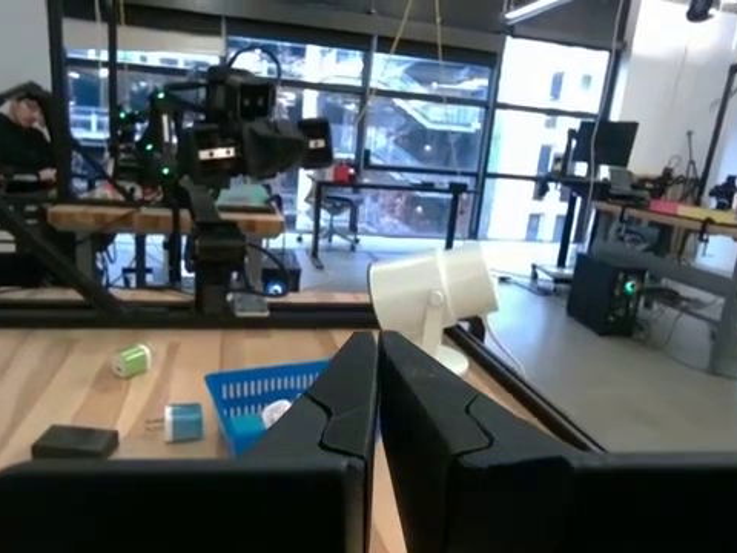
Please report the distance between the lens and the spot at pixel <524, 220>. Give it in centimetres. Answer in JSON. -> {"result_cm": 482.0}
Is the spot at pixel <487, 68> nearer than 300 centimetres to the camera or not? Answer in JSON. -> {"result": false}
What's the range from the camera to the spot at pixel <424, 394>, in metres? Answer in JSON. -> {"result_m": 0.076}
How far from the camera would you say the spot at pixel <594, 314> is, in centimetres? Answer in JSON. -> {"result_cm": 332.9}
